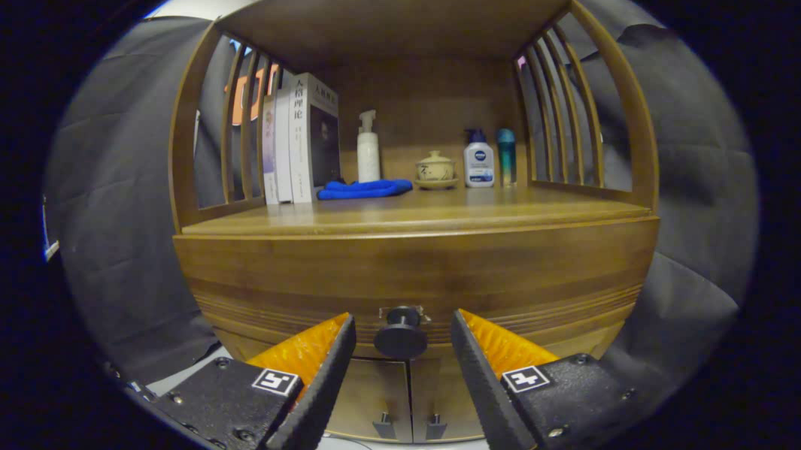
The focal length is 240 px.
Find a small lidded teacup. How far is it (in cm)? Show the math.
Location: (435, 170)
Opposite edges: (416, 169), (454, 169)
Span in the image = 454 - 416 = 38 px
Real span ~ 7.4 cm
Depth = focal length * real span / span in the image = 240 * 7.4 / 38 = 46.7 cm
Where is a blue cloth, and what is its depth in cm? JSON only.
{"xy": [365, 188], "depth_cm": 41.5}
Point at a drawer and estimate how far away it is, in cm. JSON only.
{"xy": [517, 303], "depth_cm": 18.1}
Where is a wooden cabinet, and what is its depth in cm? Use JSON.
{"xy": [412, 276], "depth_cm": 18.0}
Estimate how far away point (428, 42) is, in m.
0.381
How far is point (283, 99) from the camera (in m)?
0.351
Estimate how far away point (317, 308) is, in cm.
19.4
